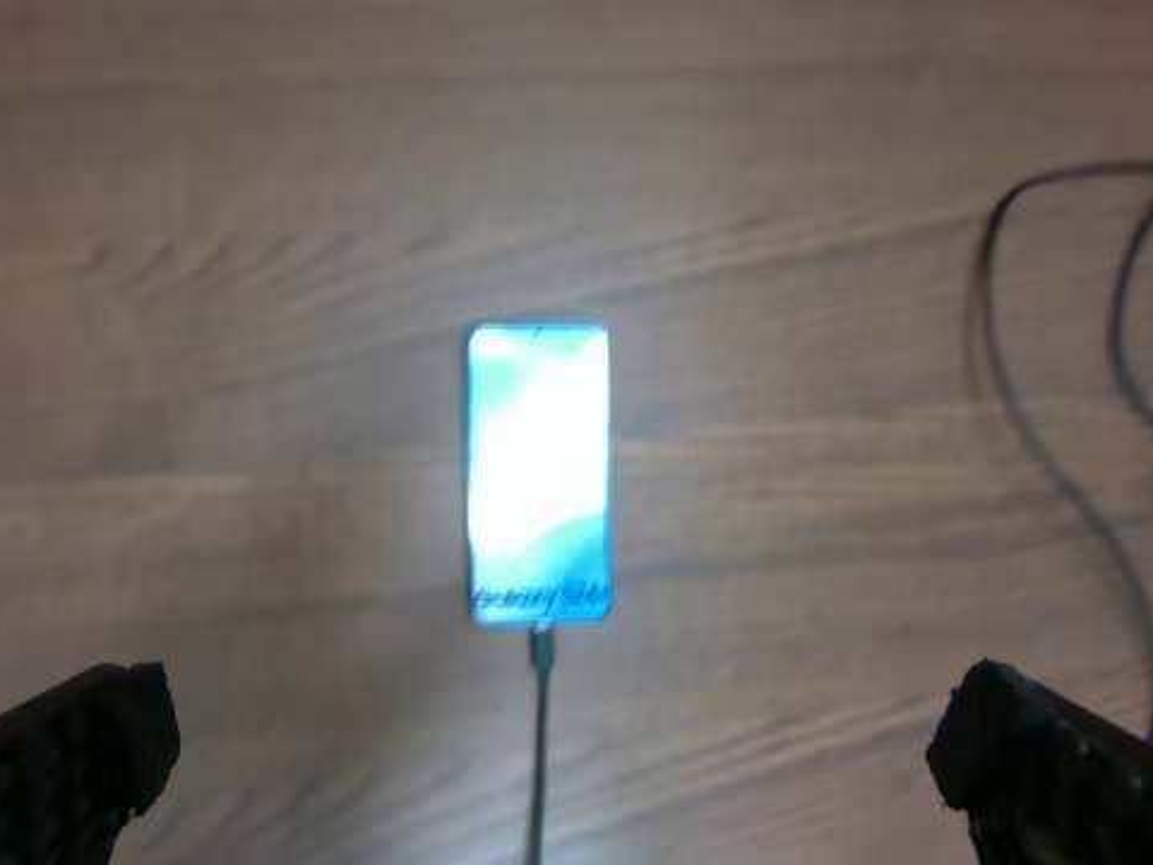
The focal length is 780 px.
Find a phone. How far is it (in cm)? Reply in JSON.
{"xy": [539, 361], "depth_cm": 41.9}
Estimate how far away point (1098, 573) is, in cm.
46.3
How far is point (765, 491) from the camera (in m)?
0.439
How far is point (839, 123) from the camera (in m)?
0.464
